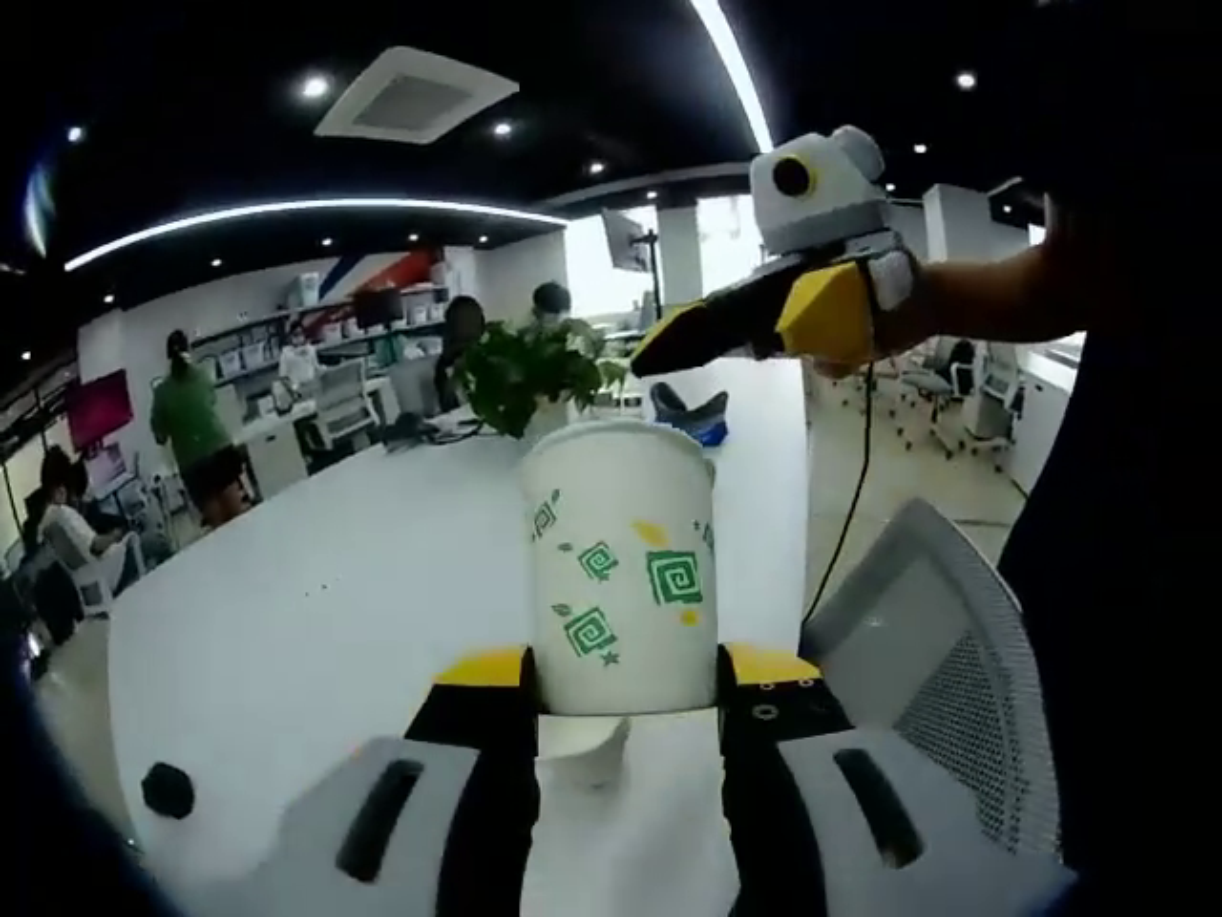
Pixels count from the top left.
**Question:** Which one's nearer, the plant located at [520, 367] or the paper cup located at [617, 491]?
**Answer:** The paper cup, I think.

